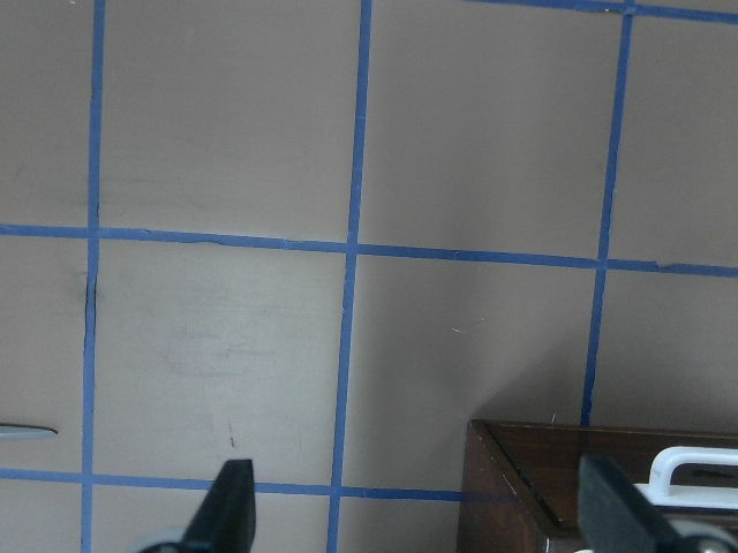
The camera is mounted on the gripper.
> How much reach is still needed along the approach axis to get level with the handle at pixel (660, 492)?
188 mm
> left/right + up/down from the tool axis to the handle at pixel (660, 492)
Right by 182 mm and down by 108 mm
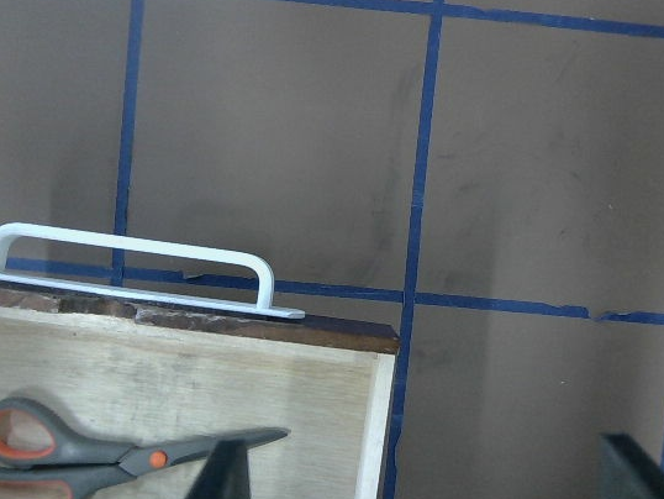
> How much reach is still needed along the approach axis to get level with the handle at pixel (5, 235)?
174 mm
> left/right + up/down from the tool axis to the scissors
Left by 209 mm and down by 101 mm
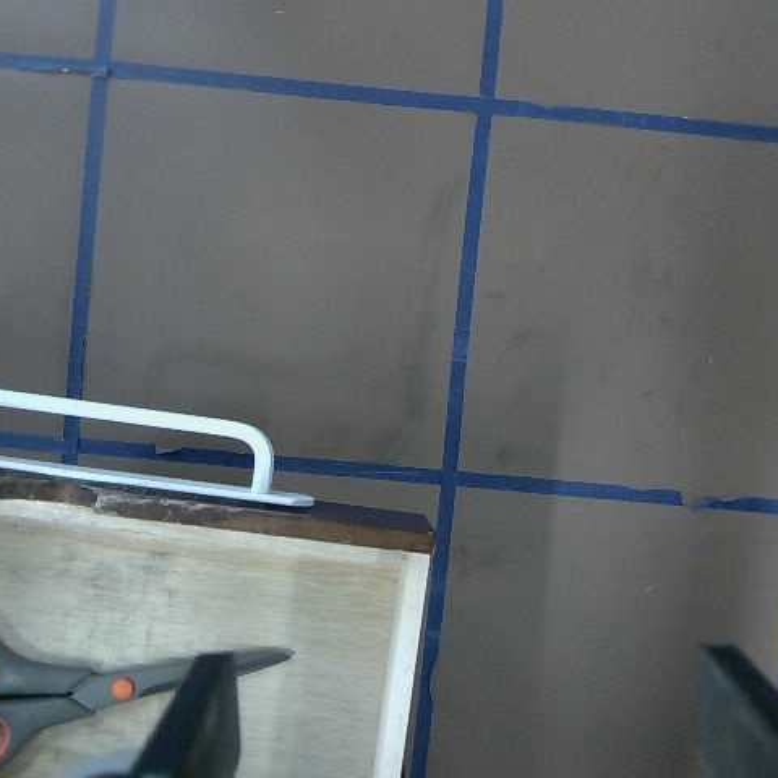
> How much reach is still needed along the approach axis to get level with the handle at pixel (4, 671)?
190 mm
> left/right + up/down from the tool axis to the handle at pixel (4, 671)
Left by 204 mm and down by 94 mm
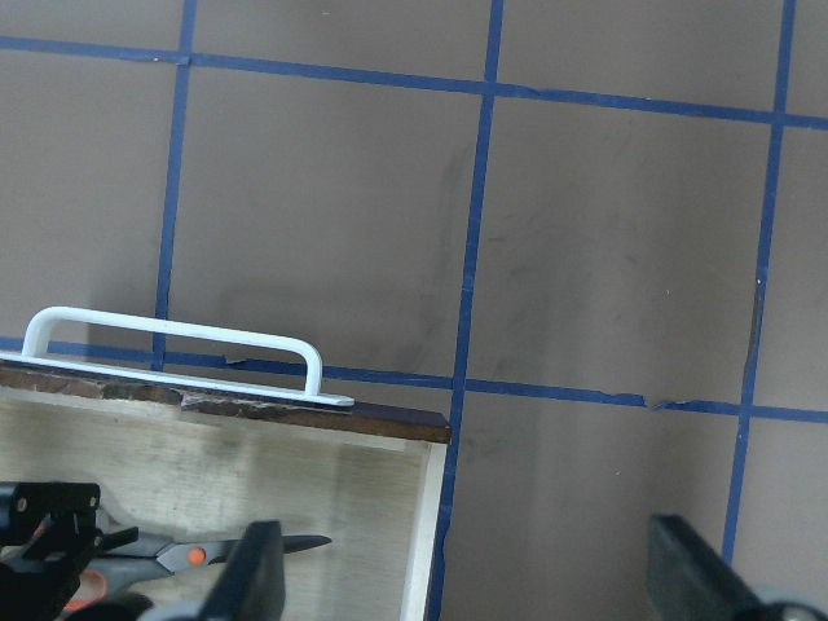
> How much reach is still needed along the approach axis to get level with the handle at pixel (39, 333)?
180 mm
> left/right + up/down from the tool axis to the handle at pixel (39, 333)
Left by 225 mm and up by 29 mm
